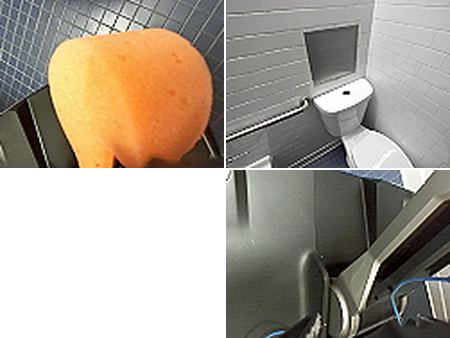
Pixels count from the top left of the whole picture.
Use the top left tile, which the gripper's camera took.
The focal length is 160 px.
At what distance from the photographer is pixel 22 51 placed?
2.282 feet

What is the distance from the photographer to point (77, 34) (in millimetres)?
607

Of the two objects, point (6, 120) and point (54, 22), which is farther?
point (54, 22)

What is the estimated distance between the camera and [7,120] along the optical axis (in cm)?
44.6

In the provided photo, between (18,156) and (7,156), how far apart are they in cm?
5.0

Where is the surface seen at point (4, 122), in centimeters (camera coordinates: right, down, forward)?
(-32.2, 11.6, 45.2)

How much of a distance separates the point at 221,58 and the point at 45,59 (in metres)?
0.65

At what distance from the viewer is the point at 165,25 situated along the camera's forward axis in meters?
0.51

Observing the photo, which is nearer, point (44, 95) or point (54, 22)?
point (44, 95)

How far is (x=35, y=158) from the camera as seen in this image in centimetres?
42.8

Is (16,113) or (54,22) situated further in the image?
(54,22)

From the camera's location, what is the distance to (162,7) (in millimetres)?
505

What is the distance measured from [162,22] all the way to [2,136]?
24.36 inches

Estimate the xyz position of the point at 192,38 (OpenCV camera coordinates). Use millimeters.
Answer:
(251, -143, 500)

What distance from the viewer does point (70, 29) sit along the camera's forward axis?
61.0 centimetres

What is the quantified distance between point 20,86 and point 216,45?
0.81 m

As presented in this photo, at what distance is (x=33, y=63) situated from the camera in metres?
0.69
